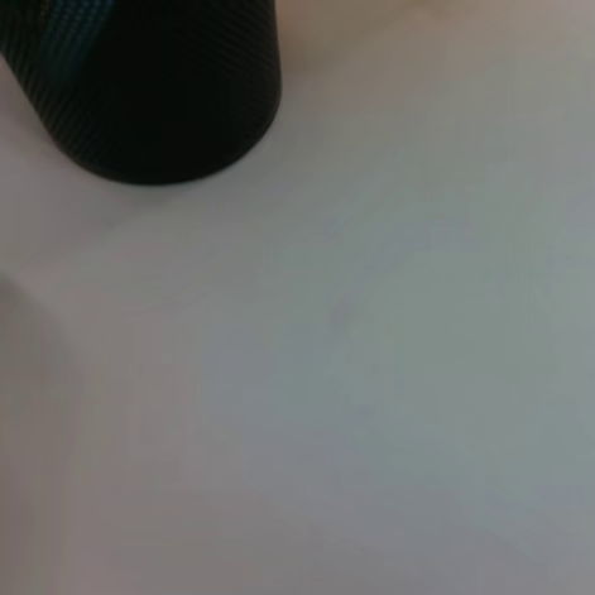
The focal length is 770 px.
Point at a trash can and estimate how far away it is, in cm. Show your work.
Location: (153, 91)
Edges: (25, 92), (279, 92)
Apparent size = 279 − 25 = 254 px
True size ≈ 7.0 cm
Distance from the camera = focal length × true size ÷ apparent size = 770 × 7.0 ÷ 254 = 21.2 cm
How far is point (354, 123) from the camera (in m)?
0.257
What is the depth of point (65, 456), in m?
0.215
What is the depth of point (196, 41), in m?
0.187
